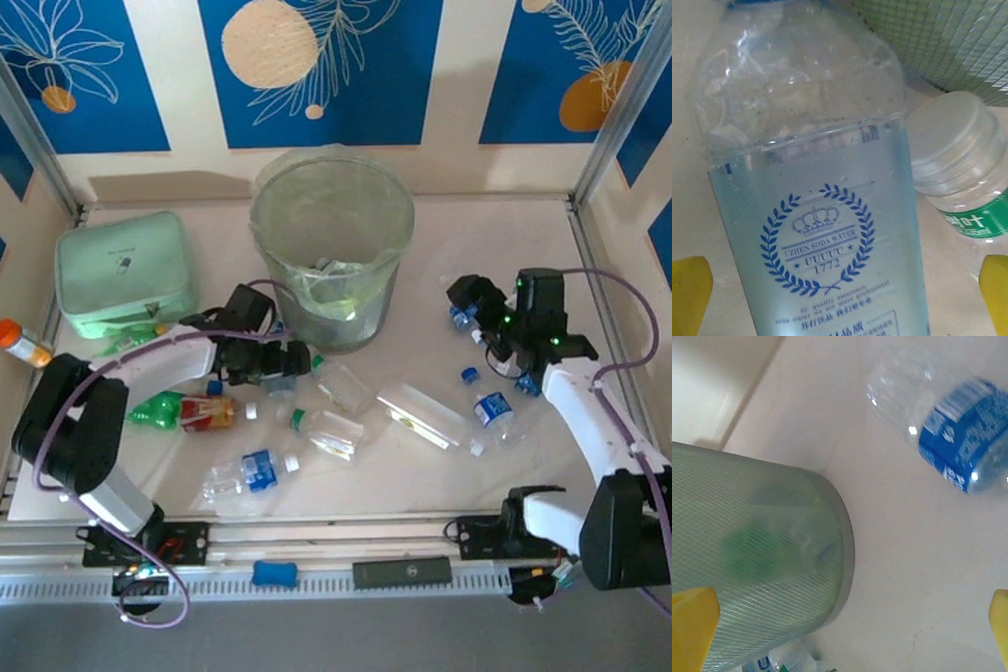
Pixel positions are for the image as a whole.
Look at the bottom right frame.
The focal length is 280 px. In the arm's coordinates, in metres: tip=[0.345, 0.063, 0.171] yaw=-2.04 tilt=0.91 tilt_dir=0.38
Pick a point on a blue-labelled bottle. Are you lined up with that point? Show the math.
Blue-labelled bottle: pixel (985, 441)
Spot straight below the gripper: (997, 562)
Offset right in the picture ≈ 0.016 m (measured in the arm's xy plane; from this camera angle, the point appears left of the landing spot)
Offset up in the picture ≈ 0.073 m
Picture right, in the arm's axes = (cos(yaw), sin(yaw)) = (cos(-2.04), sin(-2.04)) = (-0.452, -0.892)
Picture up, in the arm's axes = (-sin(yaw), cos(yaw)) = (0.892, -0.452)
Move = offset right × picture right + offset up × picture up = 0.016 × (-0.452, -0.892) + 0.073 × (0.892, -0.452) = (0.058, -0.047) m
Goal = tip + move = (0.345, 0.063) + (0.058, -0.047) = (0.403, 0.016) m
Distance to move = √(0.058² + (-0.047)²) = 0.075 m
Lined up (within 0.02 m)? 0.075 ≥ 0.02, so no
